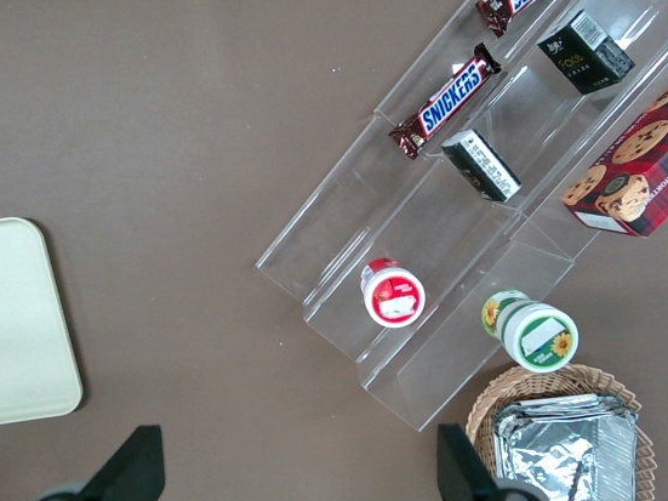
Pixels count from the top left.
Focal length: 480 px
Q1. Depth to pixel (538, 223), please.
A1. Approximately 49.8 cm.

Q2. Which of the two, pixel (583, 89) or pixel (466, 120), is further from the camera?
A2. Pixel (466, 120).

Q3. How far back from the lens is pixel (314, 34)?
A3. Approximately 55.8 cm.

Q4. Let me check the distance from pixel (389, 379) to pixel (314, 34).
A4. Approximately 41.4 cm.

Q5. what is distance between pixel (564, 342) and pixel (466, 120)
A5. Approximately 29.3 cm.

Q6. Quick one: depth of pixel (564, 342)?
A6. Approximately 37.5 cm.

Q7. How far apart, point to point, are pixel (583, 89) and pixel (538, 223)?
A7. Approximately 13.7 cm.

